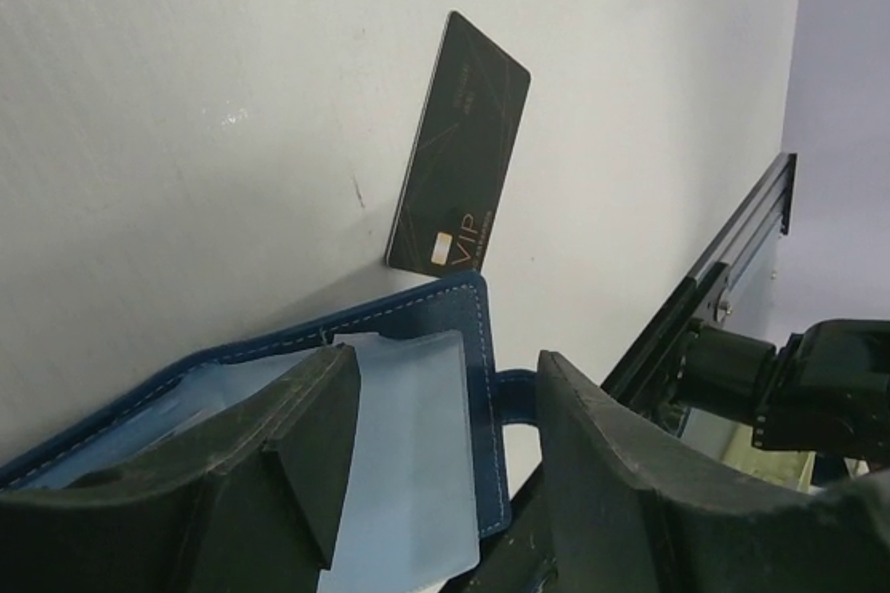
### Determine where the sleeved VIP card lies with respect to the gripper's fingertips, reporting x, y, z in cm with camera axes x right, y down, z forward.
[0.6, -7.4, 6.9]

